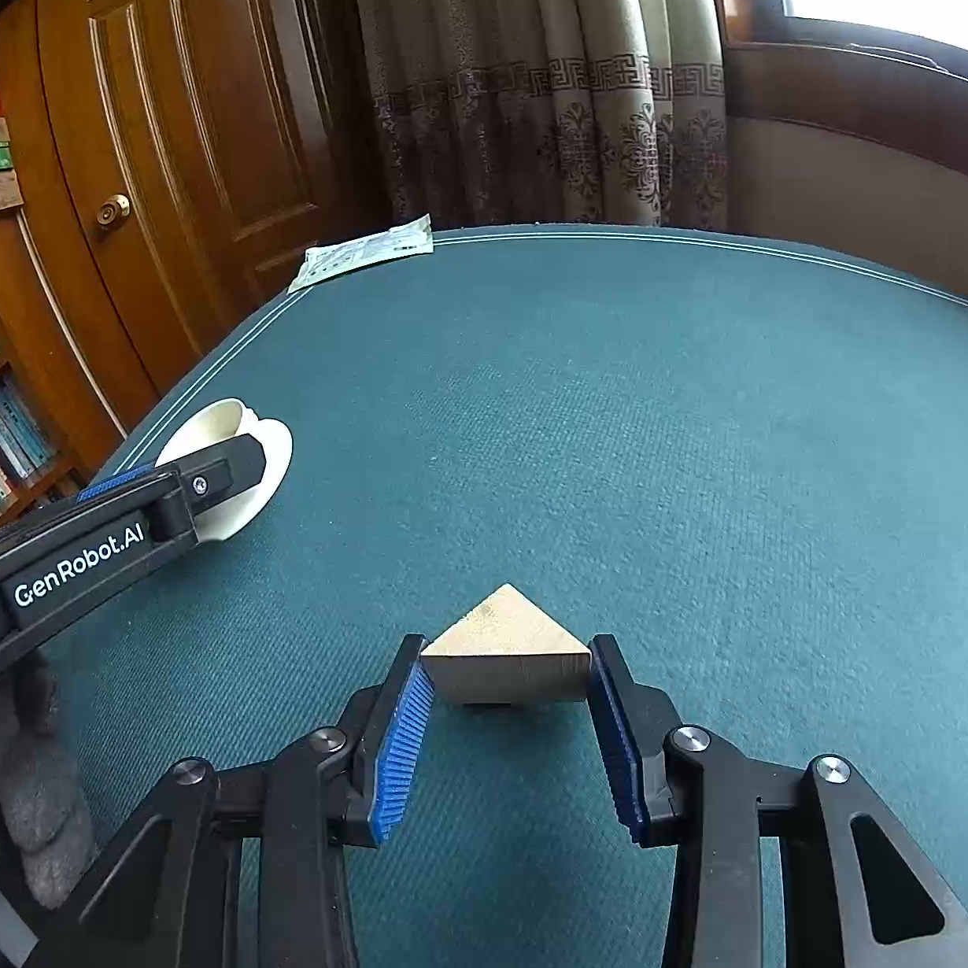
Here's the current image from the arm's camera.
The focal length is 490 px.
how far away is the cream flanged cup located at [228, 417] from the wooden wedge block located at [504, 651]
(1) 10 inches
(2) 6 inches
2
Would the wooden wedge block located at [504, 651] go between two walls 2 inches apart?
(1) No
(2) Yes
2
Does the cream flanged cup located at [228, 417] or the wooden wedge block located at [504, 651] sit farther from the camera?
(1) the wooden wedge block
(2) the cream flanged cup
2
